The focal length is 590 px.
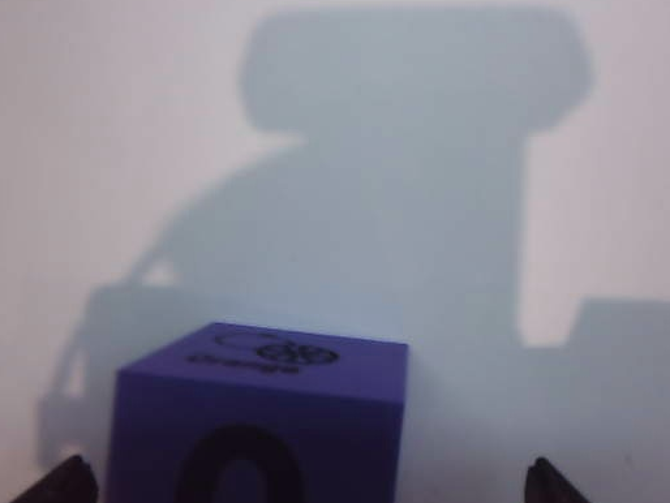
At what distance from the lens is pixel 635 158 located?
141 millimetres

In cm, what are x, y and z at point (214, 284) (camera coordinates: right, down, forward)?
(-3.1, 0.9, 15.6)

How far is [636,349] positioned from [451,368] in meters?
0.045

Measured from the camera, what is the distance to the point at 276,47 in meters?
0.152

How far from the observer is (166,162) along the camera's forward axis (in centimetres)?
15.7

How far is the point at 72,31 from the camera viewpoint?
15.9 centimetres

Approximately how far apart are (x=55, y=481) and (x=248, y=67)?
105 millimetres

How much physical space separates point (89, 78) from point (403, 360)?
108 mm

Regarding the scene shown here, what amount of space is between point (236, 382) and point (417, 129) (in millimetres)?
79

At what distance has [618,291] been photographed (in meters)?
0.143

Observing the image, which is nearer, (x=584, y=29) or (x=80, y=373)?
(x=584, y=29)

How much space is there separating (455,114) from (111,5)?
0.306 feet

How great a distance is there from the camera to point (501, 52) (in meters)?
0.144

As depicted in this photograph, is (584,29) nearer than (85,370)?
Yes

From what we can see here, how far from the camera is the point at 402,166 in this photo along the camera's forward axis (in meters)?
0.149

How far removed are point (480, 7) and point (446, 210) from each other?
0.051 meters

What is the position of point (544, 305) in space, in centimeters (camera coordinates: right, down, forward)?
(5.2, 1.3, 14.5)

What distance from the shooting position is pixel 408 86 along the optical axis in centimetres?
14.8

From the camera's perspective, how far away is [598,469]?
0.477ft

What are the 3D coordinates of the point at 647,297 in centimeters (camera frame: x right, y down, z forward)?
(7.6, 1.1, 14.2)
